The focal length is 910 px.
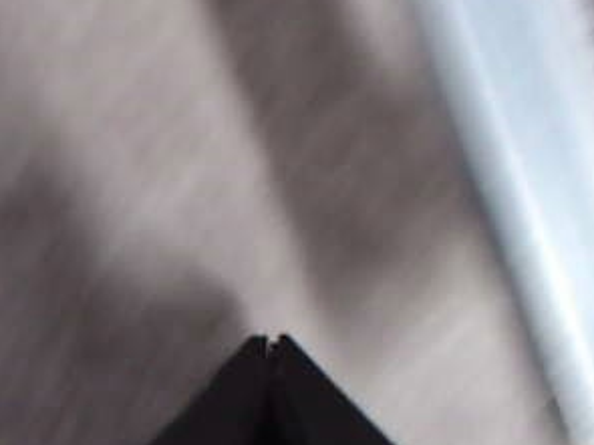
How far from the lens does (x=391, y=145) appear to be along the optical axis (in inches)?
6.82

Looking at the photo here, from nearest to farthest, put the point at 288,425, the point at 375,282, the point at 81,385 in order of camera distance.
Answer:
the point at 288,425
the point at 81,385
the point at 375,282

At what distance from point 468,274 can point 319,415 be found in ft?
0.284

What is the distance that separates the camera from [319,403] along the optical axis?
108 millimetres

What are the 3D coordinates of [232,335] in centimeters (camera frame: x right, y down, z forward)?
(-1.0, 1.8, 14.5)

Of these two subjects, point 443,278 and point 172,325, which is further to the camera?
point 443,278

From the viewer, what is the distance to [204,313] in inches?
5.58

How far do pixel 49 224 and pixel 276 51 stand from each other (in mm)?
53

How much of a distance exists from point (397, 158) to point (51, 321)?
0.077 m

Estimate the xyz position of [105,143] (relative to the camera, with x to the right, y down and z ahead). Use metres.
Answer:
(-0.028, -0.012, 0.133)

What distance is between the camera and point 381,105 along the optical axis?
17.2 cm

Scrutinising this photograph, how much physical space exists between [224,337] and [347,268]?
0.097 feet

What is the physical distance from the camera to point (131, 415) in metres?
0.131

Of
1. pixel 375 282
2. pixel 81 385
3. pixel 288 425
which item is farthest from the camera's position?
pixel 375 282

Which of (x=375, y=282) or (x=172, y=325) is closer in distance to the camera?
(x=172, y=325)

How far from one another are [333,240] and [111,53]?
0.169 feet

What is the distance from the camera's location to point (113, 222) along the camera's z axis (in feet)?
0.435

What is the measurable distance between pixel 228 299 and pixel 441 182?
5.7 centimetres

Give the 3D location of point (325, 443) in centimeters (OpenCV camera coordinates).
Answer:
(0.3, 2.3, 9.8)

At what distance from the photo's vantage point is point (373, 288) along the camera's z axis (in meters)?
0.167

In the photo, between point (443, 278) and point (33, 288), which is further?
point (443, 278)

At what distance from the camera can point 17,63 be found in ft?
0.410

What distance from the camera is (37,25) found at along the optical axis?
0.128 meters
